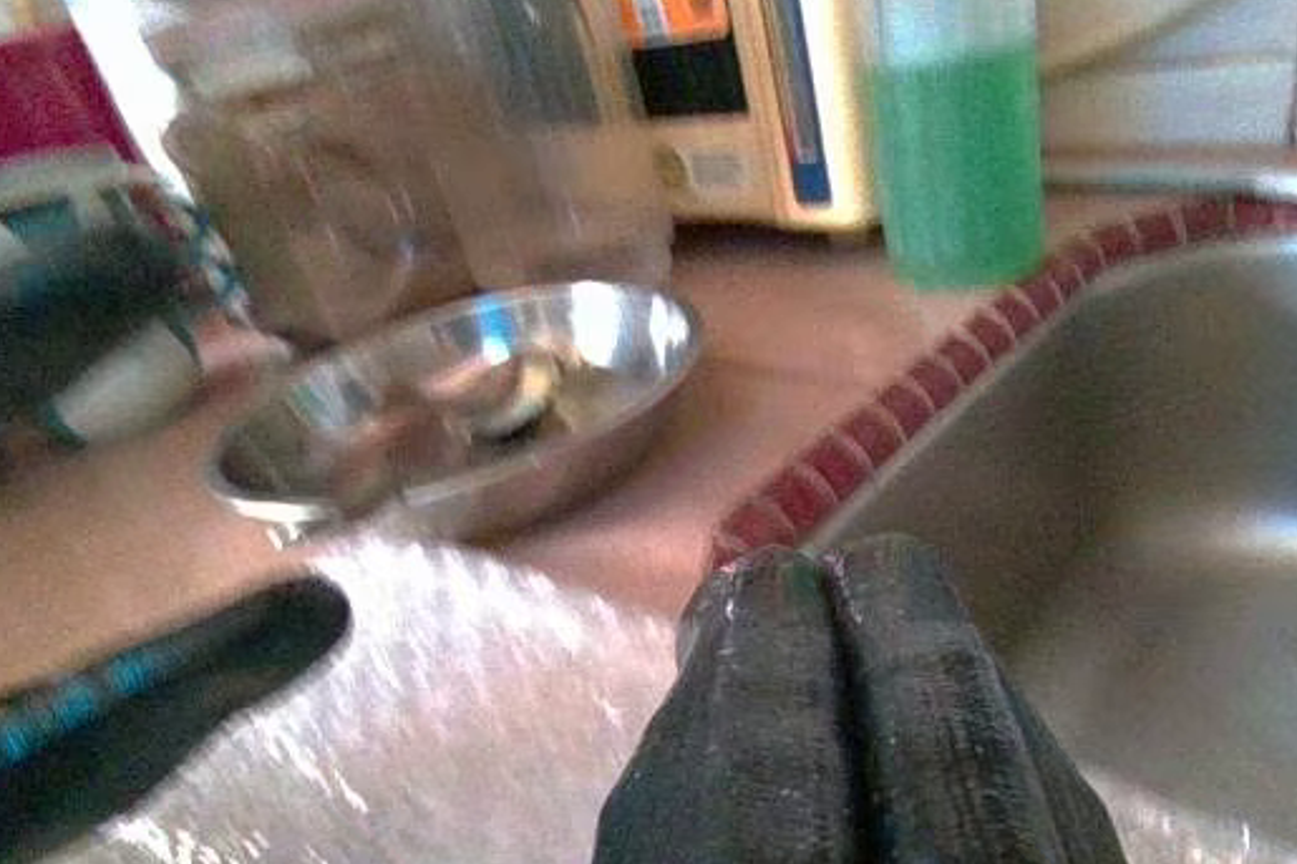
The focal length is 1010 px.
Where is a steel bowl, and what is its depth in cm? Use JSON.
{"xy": [366, 434], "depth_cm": 38.0}
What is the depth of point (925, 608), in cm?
8.2
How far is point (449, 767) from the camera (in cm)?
19.0
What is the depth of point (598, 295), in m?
0.383
